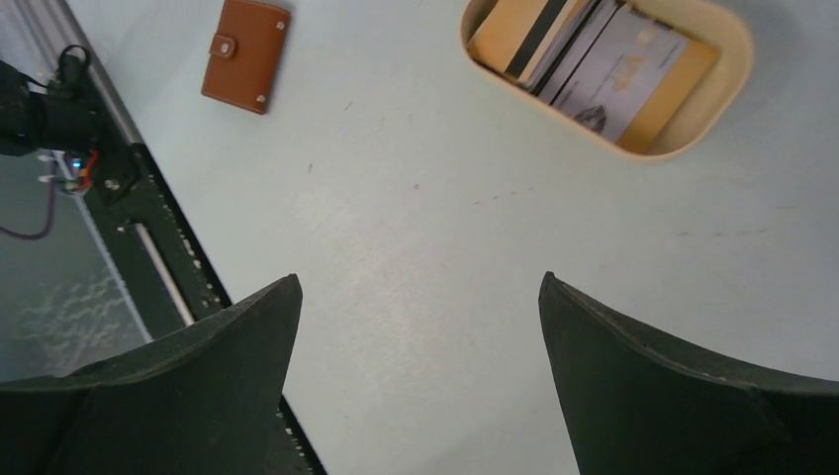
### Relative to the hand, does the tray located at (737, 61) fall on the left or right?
right

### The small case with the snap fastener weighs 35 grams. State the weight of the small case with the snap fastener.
The small case weighs 35 grams.

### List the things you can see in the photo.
A pale table holds a small leather-like case with a snap and a container of flat items, with two dark gripper fingers in front and some cables at the left.

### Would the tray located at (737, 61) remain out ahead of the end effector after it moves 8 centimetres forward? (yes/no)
yes

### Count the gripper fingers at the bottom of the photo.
Two gripper fingers.

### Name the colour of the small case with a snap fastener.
The small case is brown.

